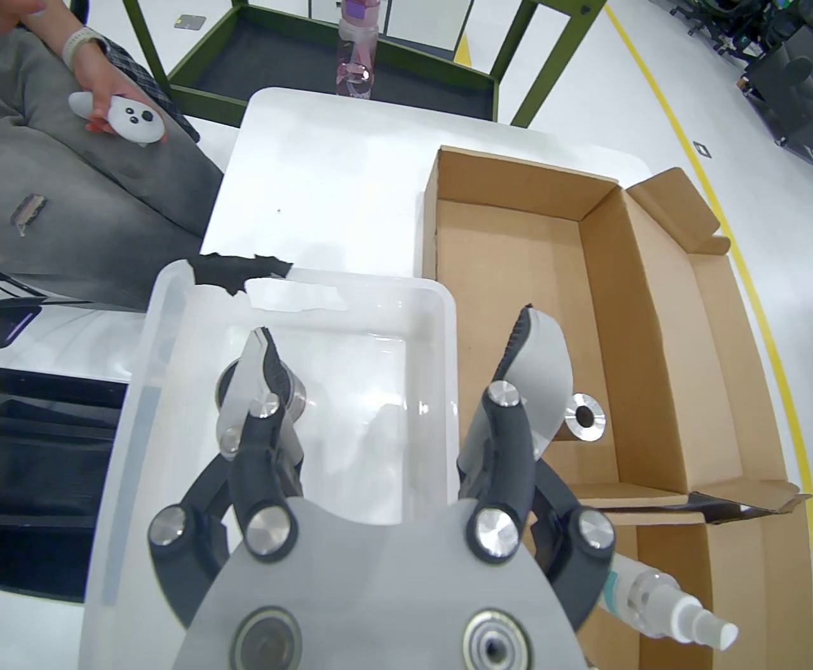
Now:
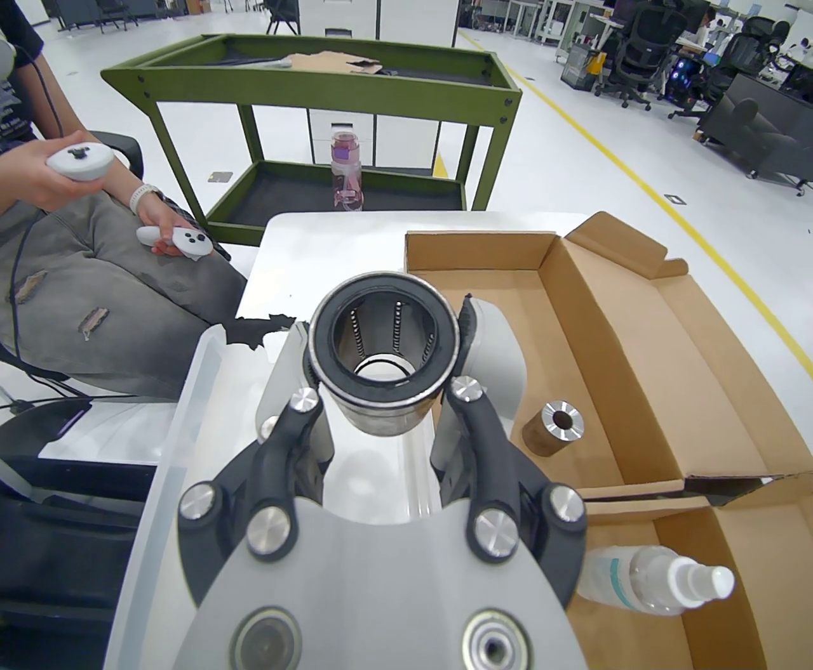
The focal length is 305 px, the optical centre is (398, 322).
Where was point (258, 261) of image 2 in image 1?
[238, 150]
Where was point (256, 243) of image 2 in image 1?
[236, 123]
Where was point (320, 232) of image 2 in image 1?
[319, 123]
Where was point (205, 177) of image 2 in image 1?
[171, 21]
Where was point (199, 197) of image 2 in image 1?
[160, 49]
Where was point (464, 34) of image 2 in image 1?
out of view
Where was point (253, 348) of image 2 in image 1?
[231, 292]
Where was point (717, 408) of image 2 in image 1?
[719, 408]
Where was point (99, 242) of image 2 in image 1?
[30, 105]
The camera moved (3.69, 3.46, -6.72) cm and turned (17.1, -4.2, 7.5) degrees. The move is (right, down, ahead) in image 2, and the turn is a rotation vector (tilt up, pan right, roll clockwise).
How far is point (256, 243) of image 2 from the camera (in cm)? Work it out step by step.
Same point in image 1: (236, 123)
Lens distortion: too large to triangulate
Estimated depth ≈ 74.9 cm
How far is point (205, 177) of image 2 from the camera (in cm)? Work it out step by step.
Same point in image 1: (171, 21)
Lens distortion: too large to triangulate
Estimated depth ≈ 178.5 cm
